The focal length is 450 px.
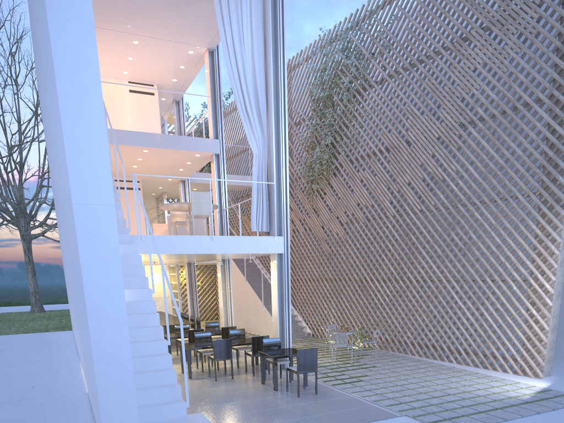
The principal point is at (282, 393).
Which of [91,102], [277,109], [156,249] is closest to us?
[91,102]

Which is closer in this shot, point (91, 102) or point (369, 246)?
point (91, 102)

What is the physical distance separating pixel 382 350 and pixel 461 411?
2819 mm

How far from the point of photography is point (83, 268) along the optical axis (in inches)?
87.7

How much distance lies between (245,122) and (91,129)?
2652 millimetres

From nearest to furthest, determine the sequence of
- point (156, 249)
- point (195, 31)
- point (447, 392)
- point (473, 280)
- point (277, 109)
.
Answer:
point (156, 249) < point (447, 392) < point (277, 109) < point (473, 280) < point (195, 31)

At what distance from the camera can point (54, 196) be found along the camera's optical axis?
686 centimetres

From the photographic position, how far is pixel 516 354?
4494 mm

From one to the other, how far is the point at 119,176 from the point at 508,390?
21.4ft

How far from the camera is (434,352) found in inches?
211

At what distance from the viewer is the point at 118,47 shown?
5516 millimetres

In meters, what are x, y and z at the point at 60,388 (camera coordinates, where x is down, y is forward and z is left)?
(-0.05, 4.44, 2.17)

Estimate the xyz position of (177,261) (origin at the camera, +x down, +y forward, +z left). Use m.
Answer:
(-2.03, 6.96, 1.61)

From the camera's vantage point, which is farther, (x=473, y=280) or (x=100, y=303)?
(x=473, y=280)

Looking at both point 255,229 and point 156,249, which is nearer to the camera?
point 156,249

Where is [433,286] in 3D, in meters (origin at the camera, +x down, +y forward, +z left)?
(-1.24, 5.22, -1.74)

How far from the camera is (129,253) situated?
3.93 m

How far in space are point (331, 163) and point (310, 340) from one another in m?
2.48

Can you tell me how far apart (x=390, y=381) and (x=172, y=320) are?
3748 millimetres

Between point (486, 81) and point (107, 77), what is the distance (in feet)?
16.6

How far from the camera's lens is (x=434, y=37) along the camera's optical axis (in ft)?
15.7

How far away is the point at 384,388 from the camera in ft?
13.6

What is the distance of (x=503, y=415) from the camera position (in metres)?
3.28
